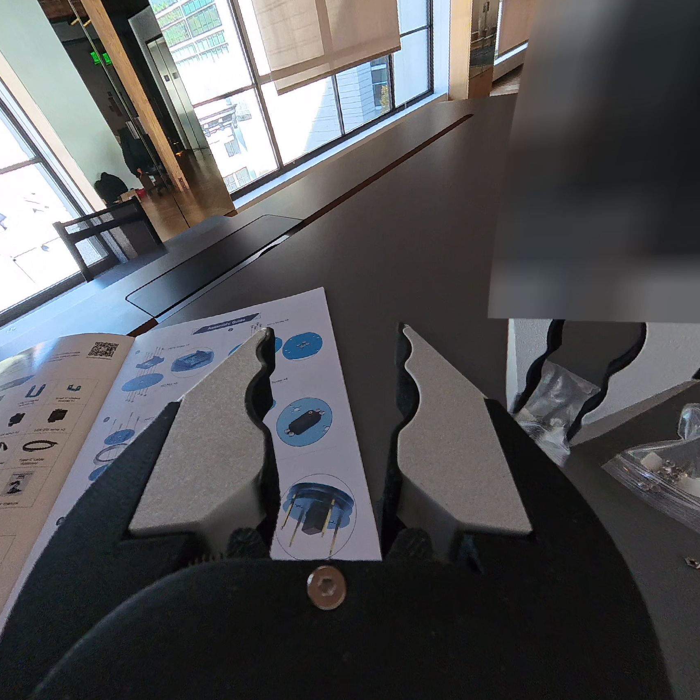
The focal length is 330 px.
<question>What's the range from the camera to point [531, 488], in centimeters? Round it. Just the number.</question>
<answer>7</answer>
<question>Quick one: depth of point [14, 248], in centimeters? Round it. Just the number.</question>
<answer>245</answer>
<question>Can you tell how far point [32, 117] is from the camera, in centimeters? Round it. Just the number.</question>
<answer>207</answer>
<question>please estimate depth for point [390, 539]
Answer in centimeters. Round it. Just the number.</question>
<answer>16</answer>
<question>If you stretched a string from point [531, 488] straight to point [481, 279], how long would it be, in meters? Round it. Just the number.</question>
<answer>0.27</answer>
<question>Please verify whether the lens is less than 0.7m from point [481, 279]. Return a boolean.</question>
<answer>true</answer>
